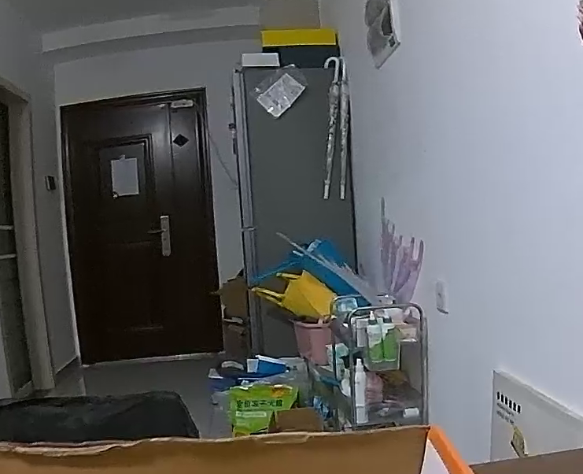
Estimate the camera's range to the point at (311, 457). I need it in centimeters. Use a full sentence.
The point at (311, 457) sits 32.7cm from the camera.
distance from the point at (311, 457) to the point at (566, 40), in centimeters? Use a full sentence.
The distance of the point at (311, 457) from the point at (566, 40) is about 95.1cm.
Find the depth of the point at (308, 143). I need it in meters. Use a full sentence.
The point at (308, 143) sits 2.941m from the camera.
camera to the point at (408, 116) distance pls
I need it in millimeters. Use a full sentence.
Relative to the camera, the point at (408, 116) sits at a depth of 1971mm.
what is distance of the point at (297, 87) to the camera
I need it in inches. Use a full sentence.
Along the camera's viewing axis, the point at (297, 87) is 115.3in out.
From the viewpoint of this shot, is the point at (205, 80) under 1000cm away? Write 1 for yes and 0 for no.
1
